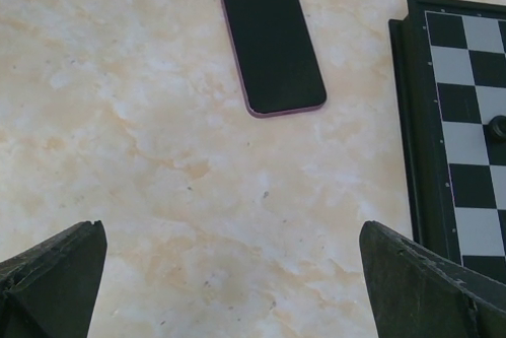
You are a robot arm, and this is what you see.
Question: Find the left/right offset of the phone relative to the tips of the gripper.
Answer: 3.2 cm to the right, approximately.

Question: Would moving the gripper 20 cm in its pointing direction leave it still before the phone?
Answer: Yes.

